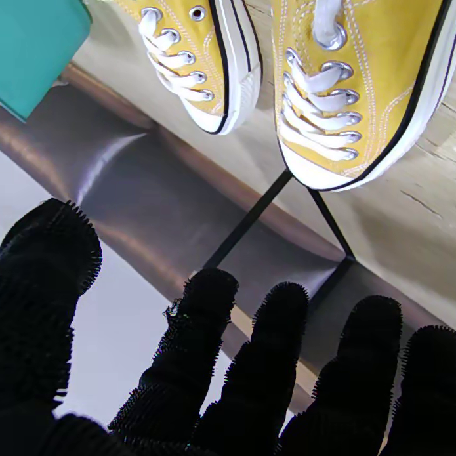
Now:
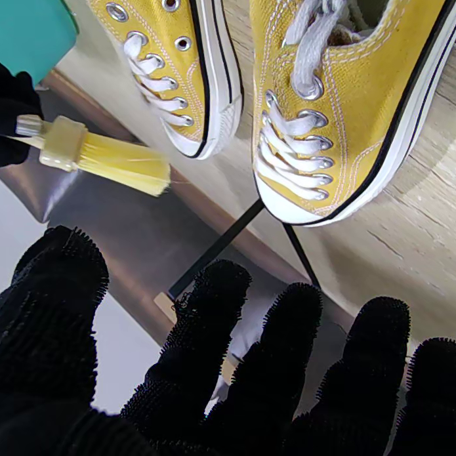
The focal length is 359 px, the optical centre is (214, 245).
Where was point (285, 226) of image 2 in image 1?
[313, 193]
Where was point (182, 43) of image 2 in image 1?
[196, 13]
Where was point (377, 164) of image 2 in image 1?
[408, 114]
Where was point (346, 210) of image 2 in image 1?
[377, 168]
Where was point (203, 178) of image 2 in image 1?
[226, 156]
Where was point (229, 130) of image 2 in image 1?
[250, 101]
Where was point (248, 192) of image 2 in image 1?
[273, 165]
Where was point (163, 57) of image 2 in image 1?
[178, 30]
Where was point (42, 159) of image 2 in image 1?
moved
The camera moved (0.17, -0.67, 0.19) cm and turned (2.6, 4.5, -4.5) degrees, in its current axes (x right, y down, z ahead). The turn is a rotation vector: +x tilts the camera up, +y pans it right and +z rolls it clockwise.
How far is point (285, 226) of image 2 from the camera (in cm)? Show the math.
In image 1: (313, 193)
Lens distortion: small
With the camera's turn undone = (313, 193) rotated by (-2.6, -4.5, 4.5) degrees = (286, 217)
Parallax in y = 217 - 226 = -9 px, too small to triangulate
Estimated depth: about 41.6 cm
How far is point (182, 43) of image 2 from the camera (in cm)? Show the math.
In image 1: (196, 13)
Lens distortion: small
With the camera's turn undone = (196, 13) rotated by (-2.6, -4.5, 4.5) degrees = (186, 33)
Parallax in y = 33 - 43 = -10 px
Pixels from centre = 33 - 245 = -212 px
Depth = (focal length * move down - pixels from centre * move ahead) / parallax = (359 * (-0.67) - (-212) * 0.19) / (-10) = (-240.53 - (-40.28)) / (-10) = -200.25 / (-10) = 20.0 cm
